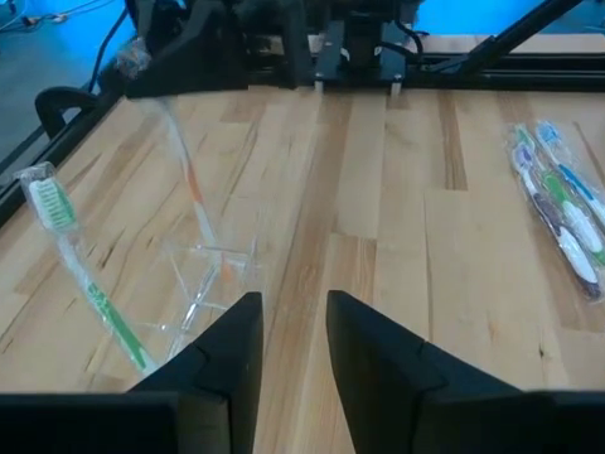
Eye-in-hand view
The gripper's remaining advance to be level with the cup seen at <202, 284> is 233 millimeters.
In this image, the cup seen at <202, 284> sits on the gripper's left.
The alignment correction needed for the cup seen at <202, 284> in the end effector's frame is 64 millimeters left and 115 millimeters down.
